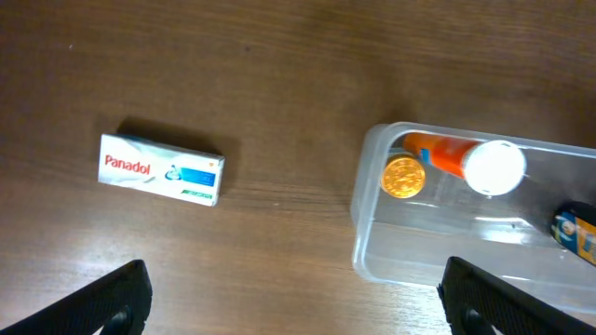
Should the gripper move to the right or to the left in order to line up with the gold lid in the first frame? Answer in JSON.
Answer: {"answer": "right"}
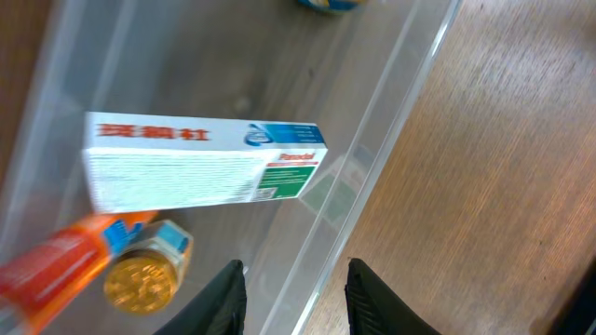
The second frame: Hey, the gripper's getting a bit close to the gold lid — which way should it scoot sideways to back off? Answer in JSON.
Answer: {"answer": "right"}
